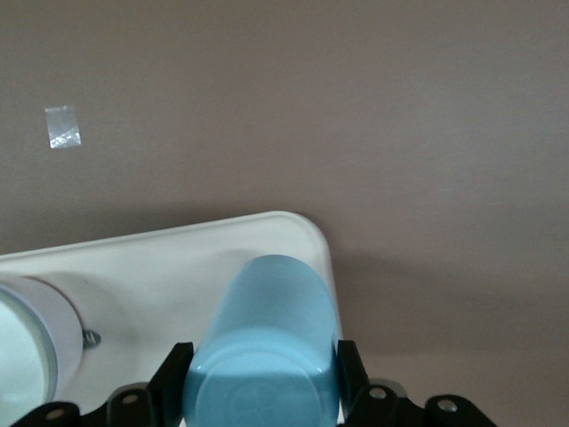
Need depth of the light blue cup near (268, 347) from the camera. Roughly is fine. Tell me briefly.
The depth of the light blue cup near (268, 347) is 0.12 meters.
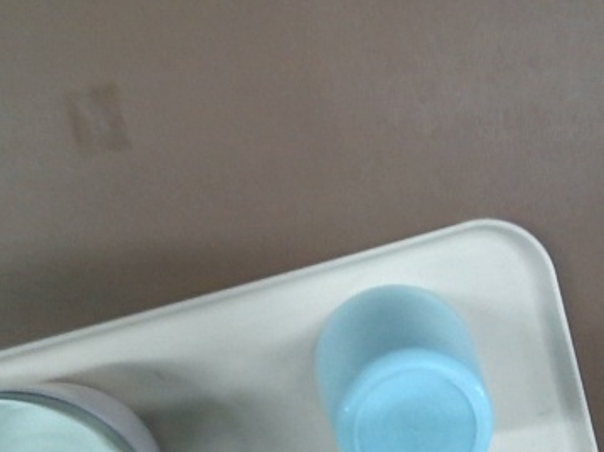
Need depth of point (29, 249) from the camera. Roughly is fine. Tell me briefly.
The depth of point (29, 249) is 0.31 meters.
